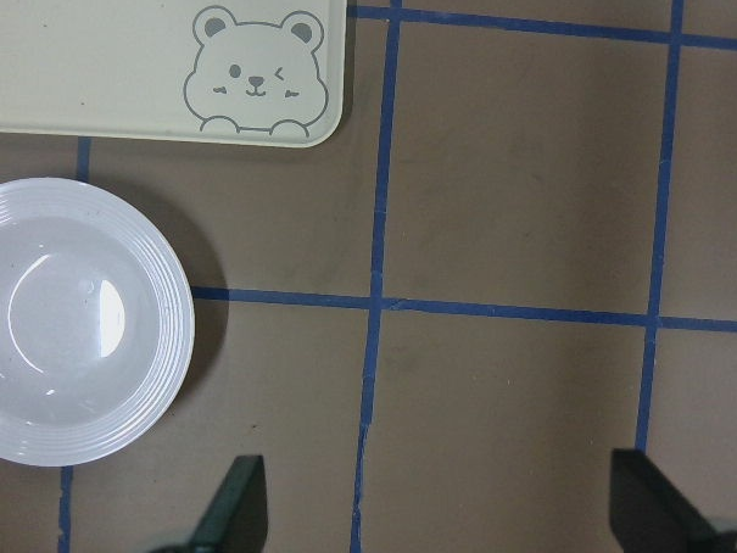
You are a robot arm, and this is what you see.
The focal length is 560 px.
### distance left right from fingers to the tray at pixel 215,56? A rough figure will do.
16 cm left.

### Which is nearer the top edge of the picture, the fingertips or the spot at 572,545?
The fingertips.

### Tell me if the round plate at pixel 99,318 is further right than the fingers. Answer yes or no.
No.

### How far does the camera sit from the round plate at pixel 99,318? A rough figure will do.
About 46 cm.

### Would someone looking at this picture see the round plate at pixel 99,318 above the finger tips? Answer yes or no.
Yes.

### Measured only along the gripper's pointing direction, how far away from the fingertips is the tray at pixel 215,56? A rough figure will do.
About 32 cm.

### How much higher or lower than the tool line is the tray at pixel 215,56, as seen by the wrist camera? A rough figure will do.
20 cm up.

